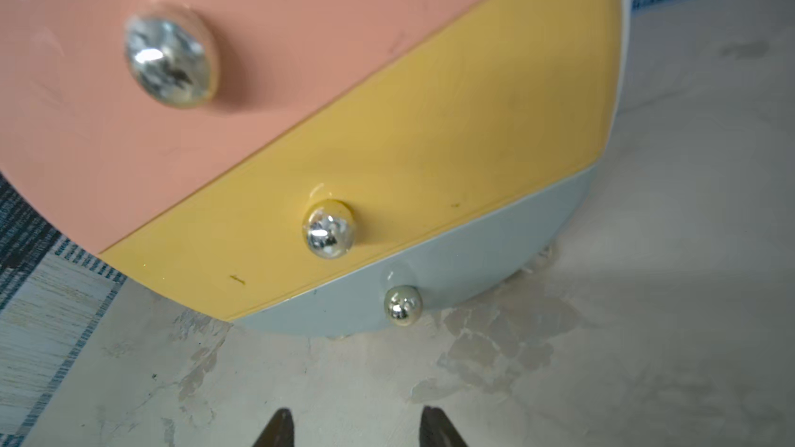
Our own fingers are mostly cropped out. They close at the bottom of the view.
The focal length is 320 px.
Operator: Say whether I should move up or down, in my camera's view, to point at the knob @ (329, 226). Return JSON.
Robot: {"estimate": "up"}
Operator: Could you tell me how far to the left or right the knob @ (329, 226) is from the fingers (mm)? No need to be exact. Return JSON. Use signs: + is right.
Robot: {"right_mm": -11}
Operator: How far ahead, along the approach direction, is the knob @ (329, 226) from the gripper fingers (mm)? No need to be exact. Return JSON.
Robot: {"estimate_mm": 41}
